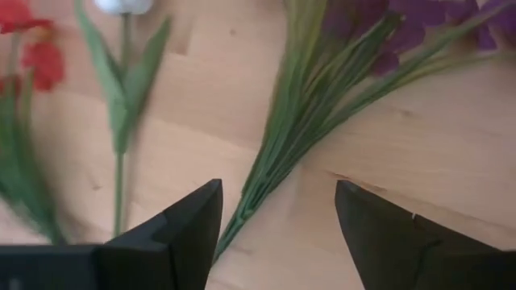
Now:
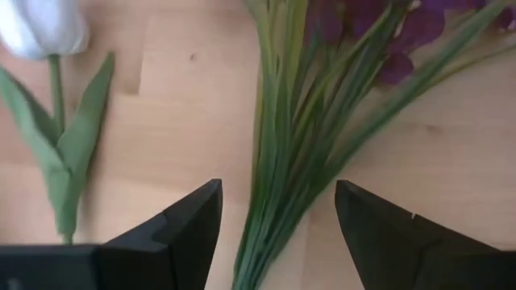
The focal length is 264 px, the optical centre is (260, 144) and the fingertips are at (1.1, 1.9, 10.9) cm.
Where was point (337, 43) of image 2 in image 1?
[345, 39]
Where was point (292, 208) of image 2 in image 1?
[290, 154]
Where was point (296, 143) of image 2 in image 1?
[302, 108]
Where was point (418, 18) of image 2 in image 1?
[406, 29]
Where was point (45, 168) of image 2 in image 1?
[110, 100]
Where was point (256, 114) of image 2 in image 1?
[275, 84]
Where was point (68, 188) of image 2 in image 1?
[124, 119]
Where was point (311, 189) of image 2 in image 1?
[308, 144]
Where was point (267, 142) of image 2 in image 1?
[280, 105]
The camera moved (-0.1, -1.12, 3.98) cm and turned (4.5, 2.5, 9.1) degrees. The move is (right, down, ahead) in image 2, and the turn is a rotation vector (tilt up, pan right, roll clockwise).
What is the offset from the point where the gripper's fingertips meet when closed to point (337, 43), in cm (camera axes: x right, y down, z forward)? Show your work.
Match in image 1: (345, 39)
Lens distortion: small
Corrected for the turn = (345, 39) rotated by (-4.5, -2.5, -9.1) degrees = (315, 53)
Shift in x = 315 - 337 = -22 px
Pixels from centre = 315 - 260 = 55 px
Depth = (focal length × move right - pixels from centre × move ahead) / shift = (264 × (-0.1) - 55 × 3.98) / (-22) = (-26.4 - 218.9) / (-22) = -245.3 / (-22) = 11.2 cm
Right of the camera = (x - centre x) × depth / focal length = (337 - 260) × 11.2 / 264 = 3.3 cm
Down from the camera = (y - centre y) × depth / focal length = (43 - 144) × 11.2 / 264 = -4.3 cm
From the fingertips = (right, down, depth) - fingertips = (3.3, -4.3, 11.2) - (1.1, 1.9, 10.9) = (2.2, -6.2, 0.3) cm
Would closing now pinch that exact spot? no
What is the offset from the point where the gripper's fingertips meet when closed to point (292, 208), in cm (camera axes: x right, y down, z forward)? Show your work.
Match in image 1: (290, 154)
Lens distortion: small
Corrected for the turn = (290, 154) rotated by (-4.5, -2.5, -9.1) degrees = (281, 171)
Shift in y = 171 - 208 = -37 px
Pixels from centre = 171 - 144 = 27 px
Depth = (focal length × move down - pixels from centre × move ahead) / shift = (264 × (-1.12) - 27 × 3.98) / (-37) = (-295.68 - 107.46) / (-37) = -403.14 / (-37) = 10.9 cm
Right of the camera = (x - centre x) × depth / focal length = (292 - 260) × 10.9 / 264 = 1.3 cm
Down from the camera = (y - centre y) × depth / focal length = (208 - 144) × 10.9 / 264 = 2.6 cm
From the fingertips = (right, down, depth) - fingertips = (1.3, 2.6, 10.9) - (1.1, 1.9, 10.9) = (0.2, 0.7, 0.0) cm
Would closing now pinch that exact spot? yes
